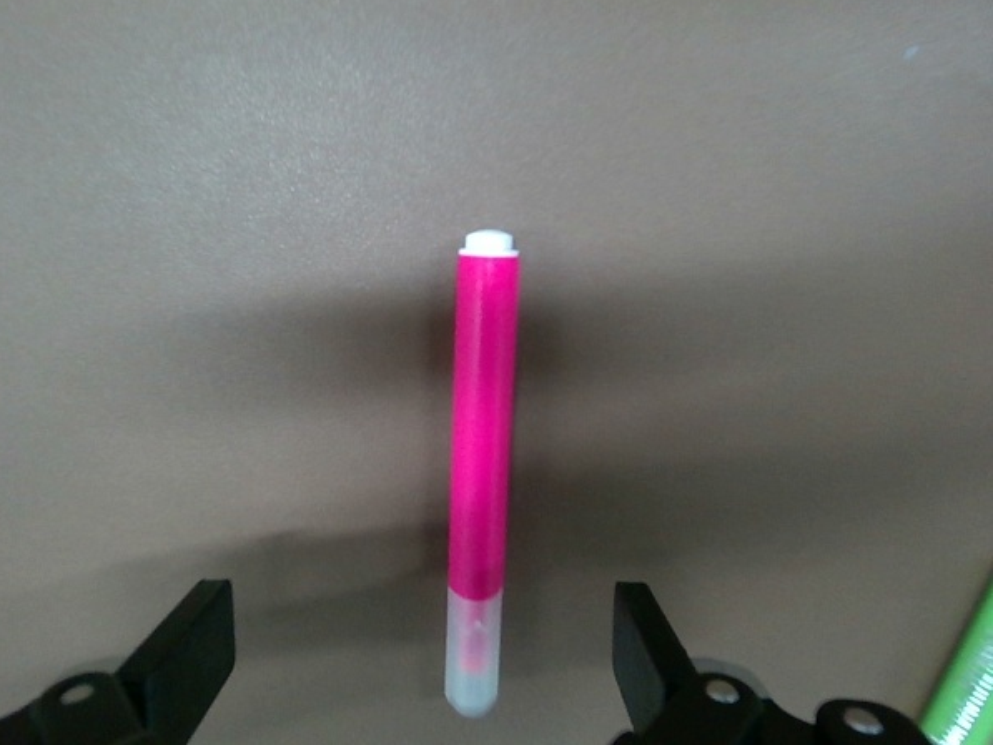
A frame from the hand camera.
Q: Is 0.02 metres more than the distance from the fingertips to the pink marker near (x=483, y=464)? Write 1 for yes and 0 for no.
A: 0
